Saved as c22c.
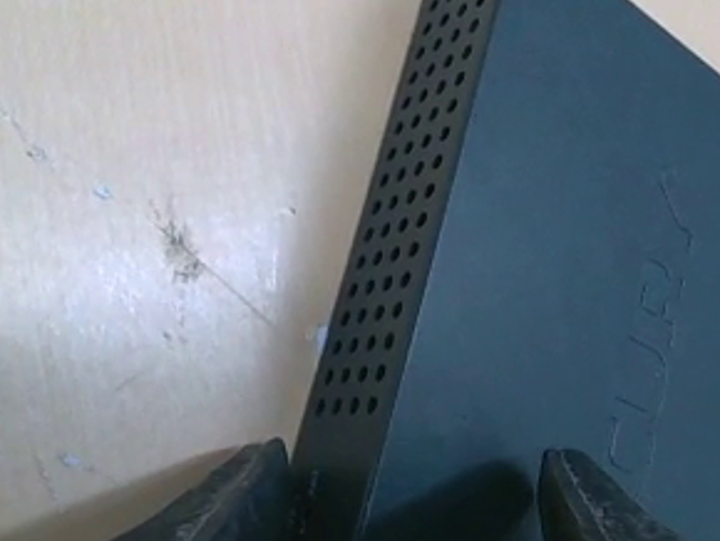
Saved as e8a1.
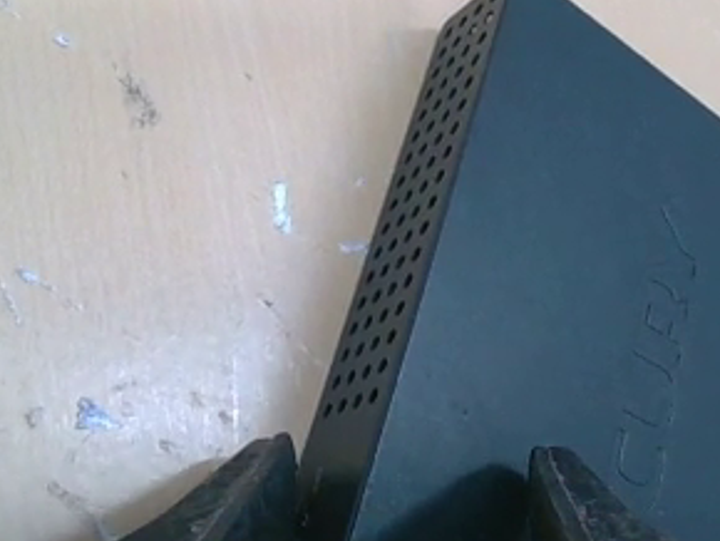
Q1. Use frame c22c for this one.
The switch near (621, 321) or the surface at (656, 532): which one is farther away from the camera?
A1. the switch near (621, 321)

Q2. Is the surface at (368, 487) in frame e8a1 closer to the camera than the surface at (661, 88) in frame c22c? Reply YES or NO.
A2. YES

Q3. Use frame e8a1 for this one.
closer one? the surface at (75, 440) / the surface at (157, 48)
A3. the surface at (75, 440)

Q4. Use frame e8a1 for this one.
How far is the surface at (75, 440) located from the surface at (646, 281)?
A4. 9.9 centimeters

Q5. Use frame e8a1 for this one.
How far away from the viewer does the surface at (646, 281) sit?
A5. 17.0 centimeters

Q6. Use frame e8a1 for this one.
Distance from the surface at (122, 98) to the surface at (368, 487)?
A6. 7.4 centimeters

